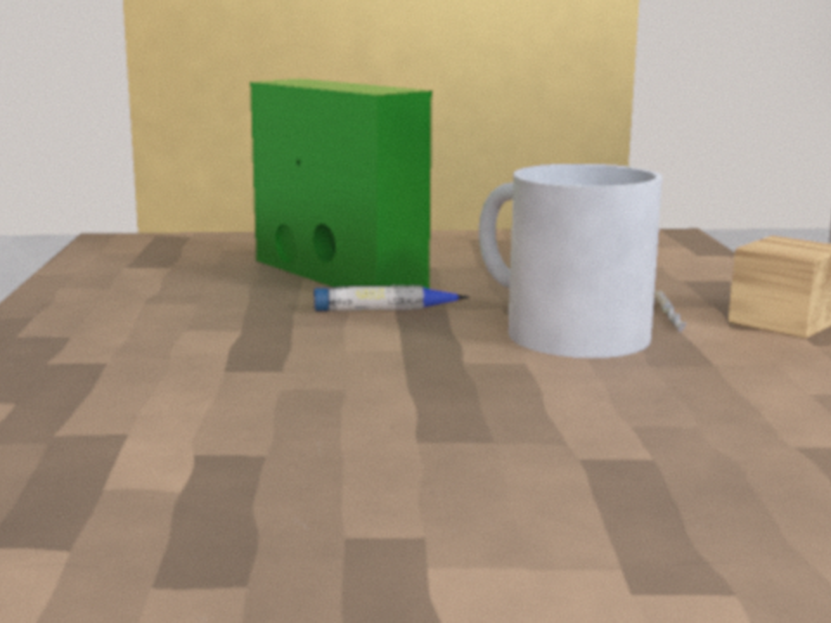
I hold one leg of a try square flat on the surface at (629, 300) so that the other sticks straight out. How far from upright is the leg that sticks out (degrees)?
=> 90°
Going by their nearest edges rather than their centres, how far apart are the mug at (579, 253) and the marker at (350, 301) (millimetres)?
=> 21 millimetres
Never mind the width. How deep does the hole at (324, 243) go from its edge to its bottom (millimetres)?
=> 14 millimetres
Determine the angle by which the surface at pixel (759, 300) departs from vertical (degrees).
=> 0°
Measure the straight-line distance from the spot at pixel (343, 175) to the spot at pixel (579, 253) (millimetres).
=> 179 millimetres
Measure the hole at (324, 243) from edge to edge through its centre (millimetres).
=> 26 millimetres
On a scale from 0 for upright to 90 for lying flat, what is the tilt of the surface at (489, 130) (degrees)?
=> 0°
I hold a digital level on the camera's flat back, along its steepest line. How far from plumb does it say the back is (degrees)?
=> 16°
